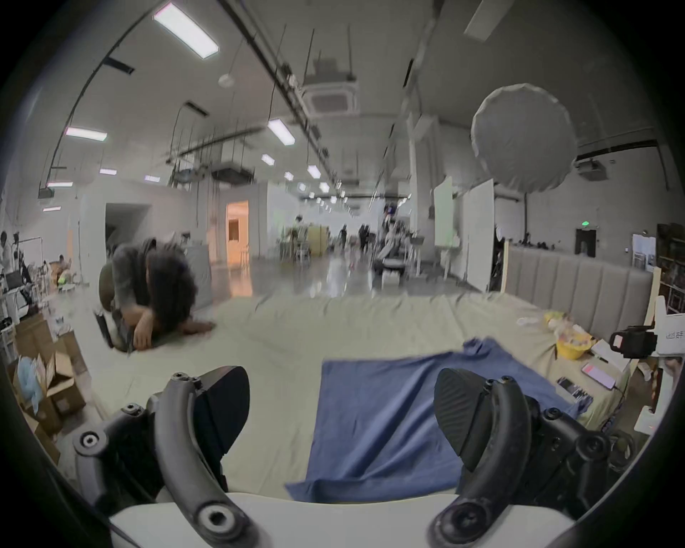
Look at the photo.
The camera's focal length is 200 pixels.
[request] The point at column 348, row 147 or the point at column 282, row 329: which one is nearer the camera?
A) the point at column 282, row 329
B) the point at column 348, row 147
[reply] A
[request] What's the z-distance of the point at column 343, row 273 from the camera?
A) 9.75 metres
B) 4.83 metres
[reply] B
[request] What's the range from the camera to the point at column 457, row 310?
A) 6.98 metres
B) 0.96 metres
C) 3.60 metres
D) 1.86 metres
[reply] B
